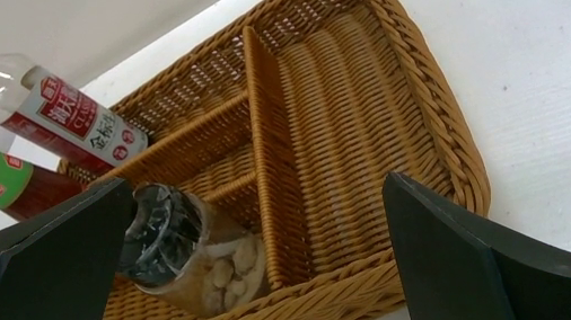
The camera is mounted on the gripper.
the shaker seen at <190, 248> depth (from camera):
251 mm.
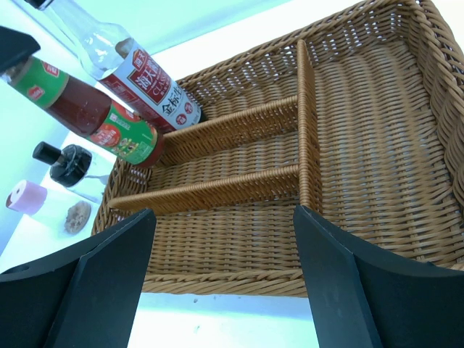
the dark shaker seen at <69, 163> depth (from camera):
381 mm.
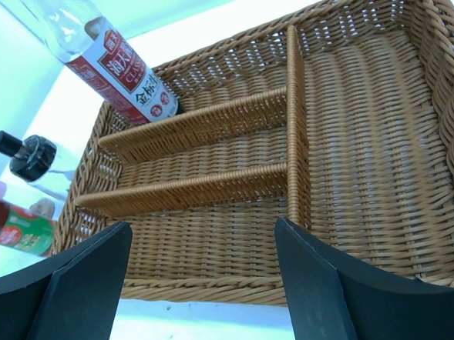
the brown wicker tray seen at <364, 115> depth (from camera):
282 mm.
